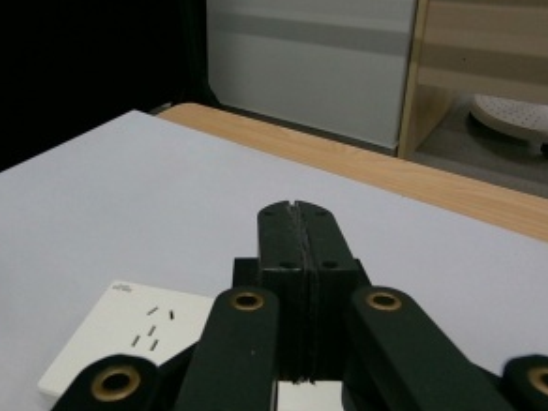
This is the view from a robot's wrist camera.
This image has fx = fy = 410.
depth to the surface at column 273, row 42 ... 154.8 centimeters
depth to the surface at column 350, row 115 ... 155.2 centimeters
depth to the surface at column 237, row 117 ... 60.3 centimeters
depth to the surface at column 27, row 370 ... 25.7 centimeters
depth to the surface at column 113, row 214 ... 38.9 centimeters
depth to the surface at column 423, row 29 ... 129.8 centimeters
